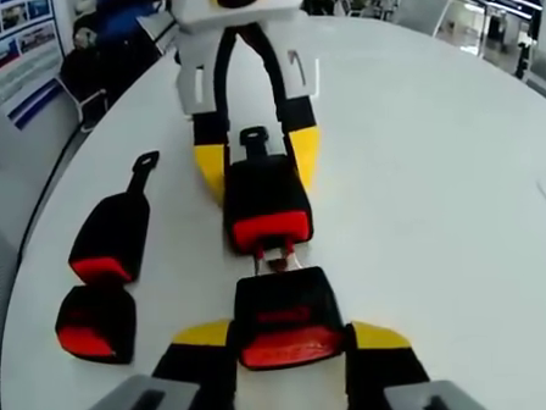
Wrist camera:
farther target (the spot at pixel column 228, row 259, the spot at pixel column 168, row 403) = spot at pixel column 228, row 259
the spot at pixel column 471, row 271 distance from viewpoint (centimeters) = 13.0
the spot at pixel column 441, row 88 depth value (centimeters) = 34.8
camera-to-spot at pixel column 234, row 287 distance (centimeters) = 14.6
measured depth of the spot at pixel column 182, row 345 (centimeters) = 7.8
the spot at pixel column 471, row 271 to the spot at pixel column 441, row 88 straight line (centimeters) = 37.0
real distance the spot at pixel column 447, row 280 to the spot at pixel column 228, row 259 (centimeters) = 14.1
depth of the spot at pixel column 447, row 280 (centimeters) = 13.0
